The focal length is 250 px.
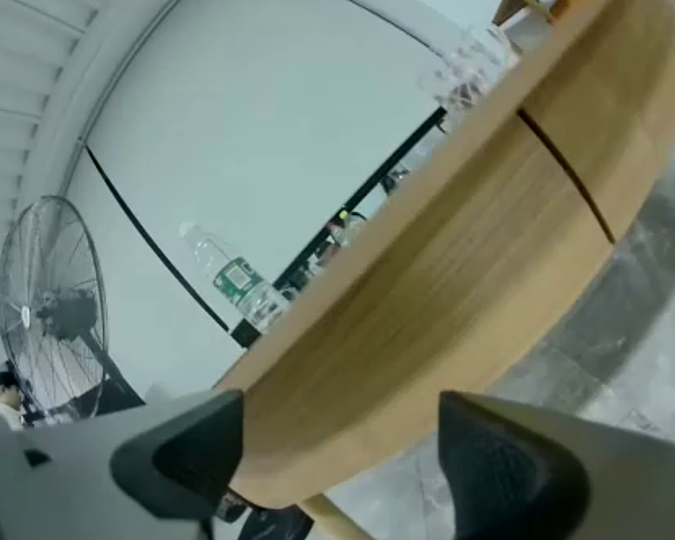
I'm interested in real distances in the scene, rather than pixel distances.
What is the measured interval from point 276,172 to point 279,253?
391 millimetres

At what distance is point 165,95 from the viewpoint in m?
1.13

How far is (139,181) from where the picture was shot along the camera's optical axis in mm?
1231

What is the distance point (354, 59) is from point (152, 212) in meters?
1.39

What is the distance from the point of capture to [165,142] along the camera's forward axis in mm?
1170

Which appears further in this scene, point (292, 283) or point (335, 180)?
point (292, 283)

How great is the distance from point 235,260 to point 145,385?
192.3 cm

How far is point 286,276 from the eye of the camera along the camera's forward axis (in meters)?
1.22

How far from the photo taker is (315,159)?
3.515 ft

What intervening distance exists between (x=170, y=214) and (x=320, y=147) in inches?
36.22

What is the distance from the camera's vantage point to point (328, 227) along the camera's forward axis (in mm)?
1117

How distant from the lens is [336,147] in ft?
3.45

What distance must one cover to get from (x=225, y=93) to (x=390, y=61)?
33.61 inches

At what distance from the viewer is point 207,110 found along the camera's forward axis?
110.7cm

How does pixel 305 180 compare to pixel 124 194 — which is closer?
pixel 305 180

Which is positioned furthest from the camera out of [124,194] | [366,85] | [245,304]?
[124,194]

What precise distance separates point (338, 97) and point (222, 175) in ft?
2.25

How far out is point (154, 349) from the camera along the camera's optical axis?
139.3 centimetres

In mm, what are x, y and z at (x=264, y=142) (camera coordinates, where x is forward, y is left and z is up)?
(1092, 350, 618)

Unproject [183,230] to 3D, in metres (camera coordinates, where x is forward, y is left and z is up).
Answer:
(0.360, 0.251, 0.064)

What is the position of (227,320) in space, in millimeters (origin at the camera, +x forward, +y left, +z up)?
(1260, 600, -276)

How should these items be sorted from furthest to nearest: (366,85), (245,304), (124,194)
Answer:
1. (124,194)
2. (366,85)
3. (245,304)

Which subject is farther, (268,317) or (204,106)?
(204,106)
